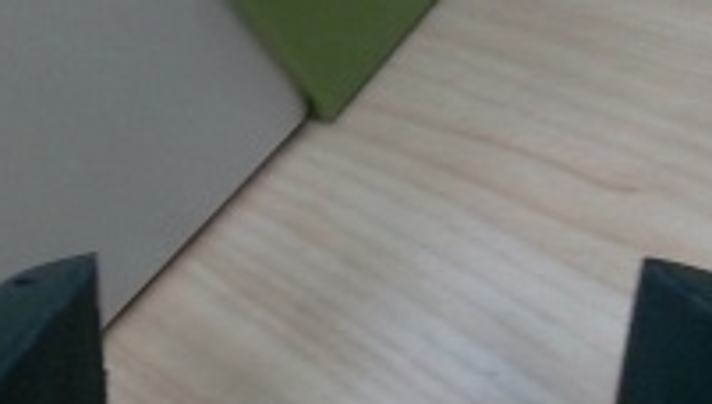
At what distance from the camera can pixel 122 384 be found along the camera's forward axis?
6.58 inches

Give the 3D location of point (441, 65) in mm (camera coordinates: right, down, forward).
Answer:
(24, -39, 230)

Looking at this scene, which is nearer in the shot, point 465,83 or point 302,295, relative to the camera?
point 302,295

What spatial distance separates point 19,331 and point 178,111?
9.7cm

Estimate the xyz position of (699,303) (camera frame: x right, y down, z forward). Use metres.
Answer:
(0.038, 0.011, 0.089)

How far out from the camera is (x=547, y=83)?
0.221m

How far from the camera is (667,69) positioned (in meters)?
0.220

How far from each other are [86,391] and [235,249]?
103 mm

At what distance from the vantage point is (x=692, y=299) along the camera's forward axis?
0.295ft

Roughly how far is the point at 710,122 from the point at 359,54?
91 mm

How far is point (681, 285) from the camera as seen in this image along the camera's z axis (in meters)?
0.093

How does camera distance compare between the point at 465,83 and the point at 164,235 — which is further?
the point at 465,83

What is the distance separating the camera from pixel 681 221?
0.186 m

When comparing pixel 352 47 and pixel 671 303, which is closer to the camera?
pixel 671 303

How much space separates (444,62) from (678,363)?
0.151m

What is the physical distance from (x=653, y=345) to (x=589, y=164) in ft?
0.354

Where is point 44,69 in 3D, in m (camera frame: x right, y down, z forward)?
(-0.054, -0.023, 0.131)

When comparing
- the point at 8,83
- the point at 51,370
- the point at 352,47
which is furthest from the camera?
the point at 352,47

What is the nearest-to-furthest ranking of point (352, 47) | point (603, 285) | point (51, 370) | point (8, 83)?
1. point (51, 370)
2. point (8, 83)
3. point (603, 285)
4. point (352, 47)

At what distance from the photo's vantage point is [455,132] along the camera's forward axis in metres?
0.211

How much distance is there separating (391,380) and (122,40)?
88 millimetres

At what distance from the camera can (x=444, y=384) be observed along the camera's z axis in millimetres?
162

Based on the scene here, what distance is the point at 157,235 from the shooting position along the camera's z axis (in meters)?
0.177
